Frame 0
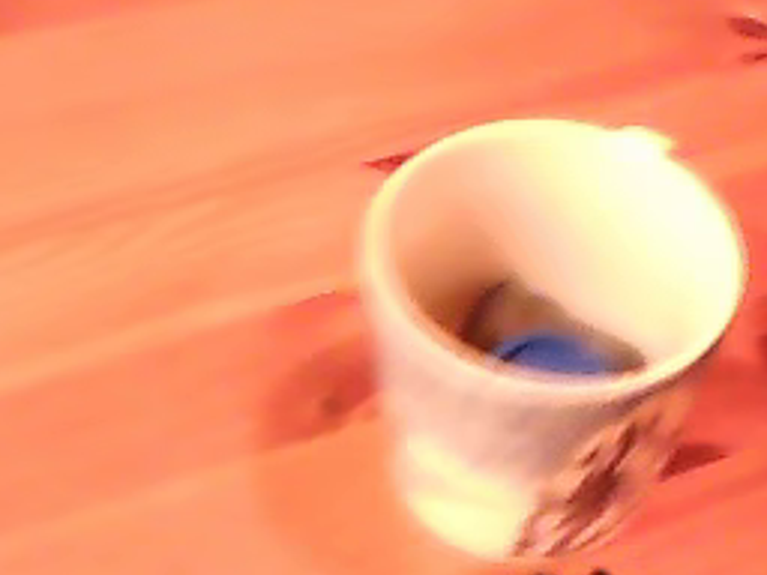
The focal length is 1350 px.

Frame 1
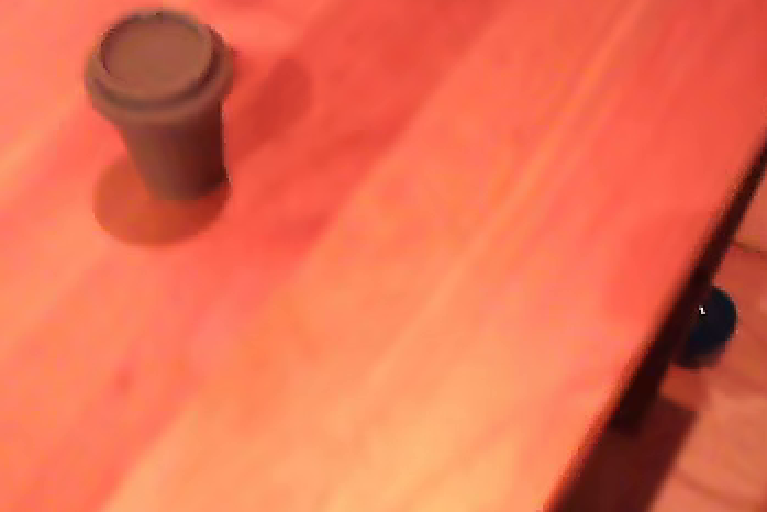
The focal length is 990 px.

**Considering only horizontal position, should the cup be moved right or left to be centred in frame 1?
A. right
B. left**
A

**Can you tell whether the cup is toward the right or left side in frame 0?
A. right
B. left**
A

